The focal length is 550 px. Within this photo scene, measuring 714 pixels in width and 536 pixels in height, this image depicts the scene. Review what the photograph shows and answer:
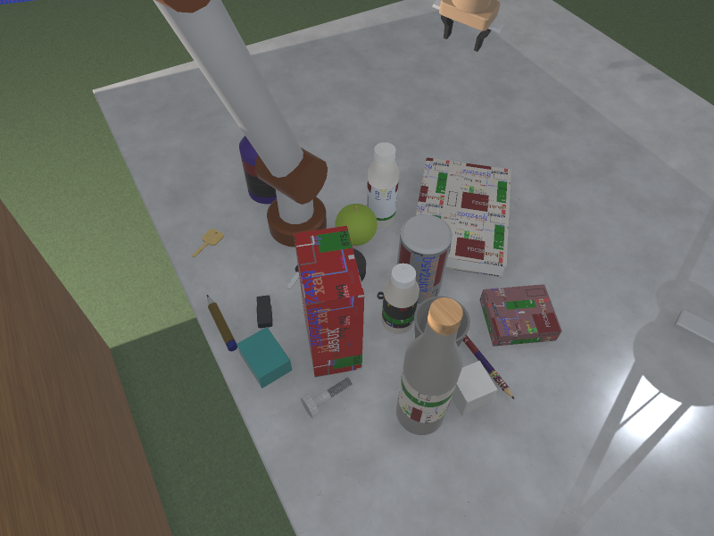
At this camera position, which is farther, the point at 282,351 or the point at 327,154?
the point at 327,154

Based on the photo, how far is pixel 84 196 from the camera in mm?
2039

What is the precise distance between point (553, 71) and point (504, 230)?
19.18 inches

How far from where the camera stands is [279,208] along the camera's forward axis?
2.634 ft

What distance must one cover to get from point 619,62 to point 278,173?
0.83 metres

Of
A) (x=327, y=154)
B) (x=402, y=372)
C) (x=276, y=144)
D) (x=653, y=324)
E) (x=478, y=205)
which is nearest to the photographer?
(x=402, y=372)

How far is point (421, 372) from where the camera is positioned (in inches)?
21.42

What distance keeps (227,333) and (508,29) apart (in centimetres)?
93.4

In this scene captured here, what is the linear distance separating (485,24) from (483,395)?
605mm

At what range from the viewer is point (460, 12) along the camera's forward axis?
2.947 ft

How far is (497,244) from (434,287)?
13.5 cm

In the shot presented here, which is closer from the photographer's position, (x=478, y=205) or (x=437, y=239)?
(x=437, y=239)

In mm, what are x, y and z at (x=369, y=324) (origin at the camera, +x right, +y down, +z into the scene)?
(18, 78, 750)

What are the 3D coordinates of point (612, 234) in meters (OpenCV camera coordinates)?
(0.400, -0.052, 0.852)

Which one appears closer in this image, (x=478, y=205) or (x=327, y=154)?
(x=478, y=205)

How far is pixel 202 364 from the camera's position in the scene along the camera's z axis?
5.336ft

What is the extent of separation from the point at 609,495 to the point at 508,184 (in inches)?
18.63

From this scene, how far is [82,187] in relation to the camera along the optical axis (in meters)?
2.07

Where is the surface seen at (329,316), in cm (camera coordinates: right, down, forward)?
(-3.0, 5.3, 59.3)

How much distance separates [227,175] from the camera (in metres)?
0.92

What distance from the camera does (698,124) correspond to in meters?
1.02

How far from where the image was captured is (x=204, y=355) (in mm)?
1644

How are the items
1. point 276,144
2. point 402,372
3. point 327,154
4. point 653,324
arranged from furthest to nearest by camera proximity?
point 327,154 > point 653,324 > point 276,144 > point 402,372
